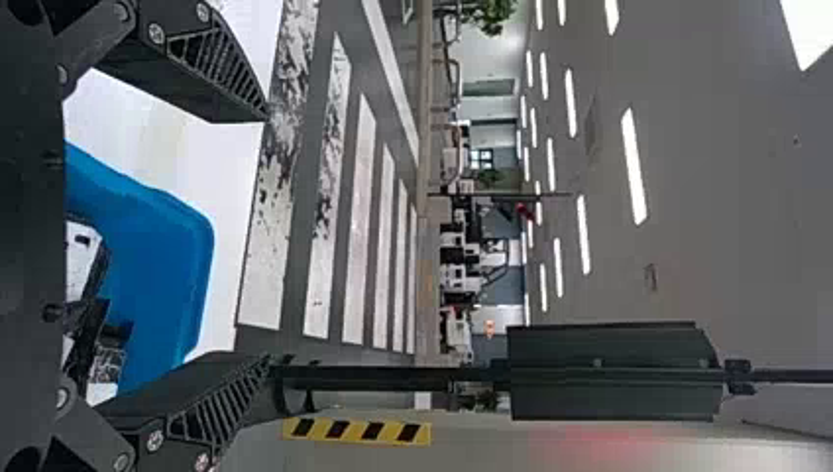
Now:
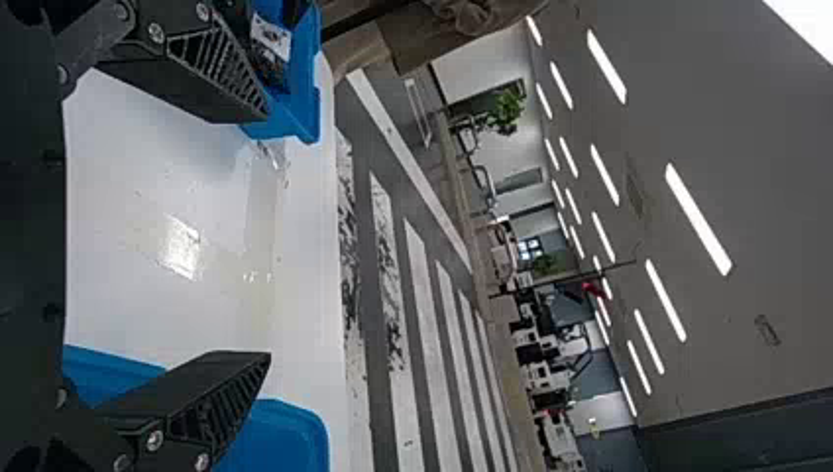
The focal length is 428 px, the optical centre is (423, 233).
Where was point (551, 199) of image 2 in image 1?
[515, 115]
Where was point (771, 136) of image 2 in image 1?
[721, 107]
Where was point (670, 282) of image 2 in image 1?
[593, 220]
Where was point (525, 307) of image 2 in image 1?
[459, 213]
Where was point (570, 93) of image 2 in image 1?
[566, 7]
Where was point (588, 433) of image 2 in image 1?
[483, 333]
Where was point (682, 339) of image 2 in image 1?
[586, 272]
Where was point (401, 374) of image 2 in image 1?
[324, 243]
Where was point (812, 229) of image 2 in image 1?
[718, 200]
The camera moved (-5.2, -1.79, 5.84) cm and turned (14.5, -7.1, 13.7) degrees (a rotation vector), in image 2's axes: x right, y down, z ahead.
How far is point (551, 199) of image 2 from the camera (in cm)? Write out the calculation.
Same point in image 1: (515, 115)
Lens distortion: small
With the camera's turn undone = (515, 115) rotated by (-14.5, 7.1, -13.7) degrees = (549, 199)
Disparity in x = 549 - 551 = -2 px, too small to triangulate
Depth by eye ≈ 1056.7 cm
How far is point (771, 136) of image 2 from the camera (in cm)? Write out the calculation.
Same point in image 1: (721, 107)
Lens distortion: small
With the camera's turn undone = (721, 107) rotated by (-14.5, 7.1, -13.7) degrees = (756, 137)
Disparity in x = 756 - 771 = -15 px
Pixels from centre = 756 - 423 = 333 px
Depth = (focal length · move right - pixels from centre · move ahead) / disparity = (428 · (-5.2) - 333 · 5.84) / (-15) = (-2225.6 - 1944.72) / (-15) = -4170.32 / (-15) = 278.0 cm
